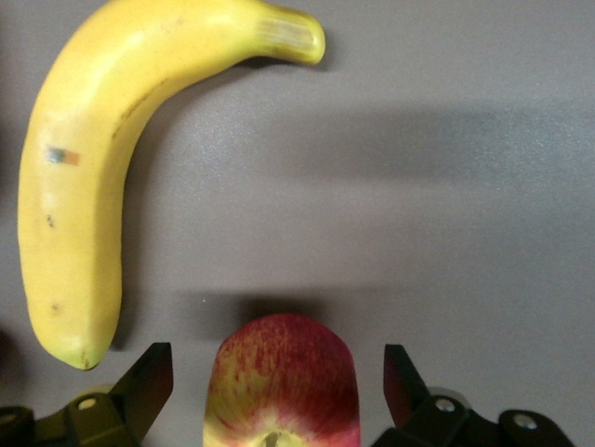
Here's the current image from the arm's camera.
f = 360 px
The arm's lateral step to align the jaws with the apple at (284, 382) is 4 millimetres right.
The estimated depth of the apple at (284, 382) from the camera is 129 millimetres.
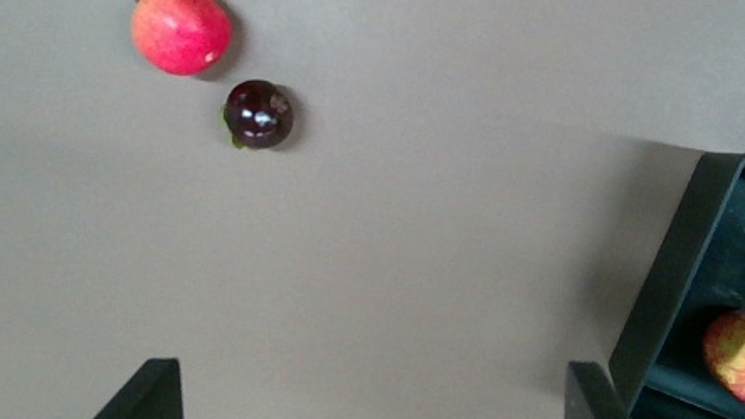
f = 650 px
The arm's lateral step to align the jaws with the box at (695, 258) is 224 millimetres right.
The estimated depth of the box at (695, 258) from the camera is 494 millimetres.
